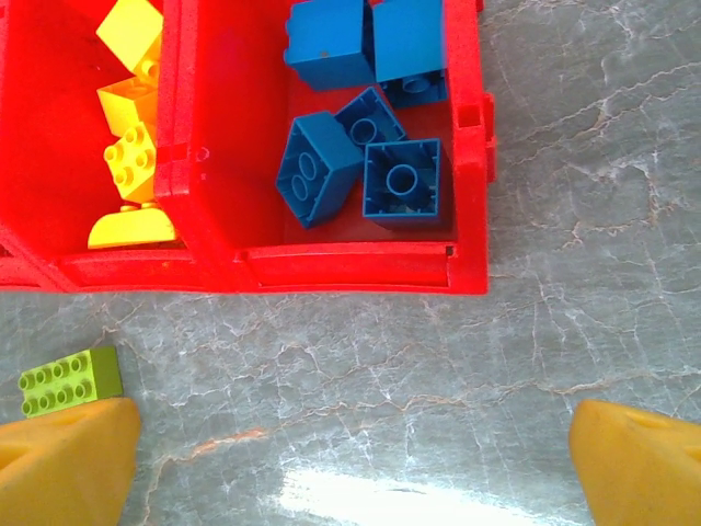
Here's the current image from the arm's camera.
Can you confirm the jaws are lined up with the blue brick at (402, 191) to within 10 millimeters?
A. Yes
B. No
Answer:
B.
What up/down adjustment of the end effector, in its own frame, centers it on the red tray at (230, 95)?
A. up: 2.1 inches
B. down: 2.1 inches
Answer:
A.
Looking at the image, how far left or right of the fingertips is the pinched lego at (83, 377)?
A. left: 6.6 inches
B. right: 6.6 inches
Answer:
A.
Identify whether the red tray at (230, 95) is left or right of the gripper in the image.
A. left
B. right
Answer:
A.
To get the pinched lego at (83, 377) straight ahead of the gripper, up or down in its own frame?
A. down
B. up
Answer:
A.
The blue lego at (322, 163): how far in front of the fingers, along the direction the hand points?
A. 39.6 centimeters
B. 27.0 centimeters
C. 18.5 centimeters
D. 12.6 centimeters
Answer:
D.
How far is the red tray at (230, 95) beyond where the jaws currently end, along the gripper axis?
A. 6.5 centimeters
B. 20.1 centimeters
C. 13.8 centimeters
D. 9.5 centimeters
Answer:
C.
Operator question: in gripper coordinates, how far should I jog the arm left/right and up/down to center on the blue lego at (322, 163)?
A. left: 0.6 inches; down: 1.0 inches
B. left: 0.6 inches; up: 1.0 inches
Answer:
B.
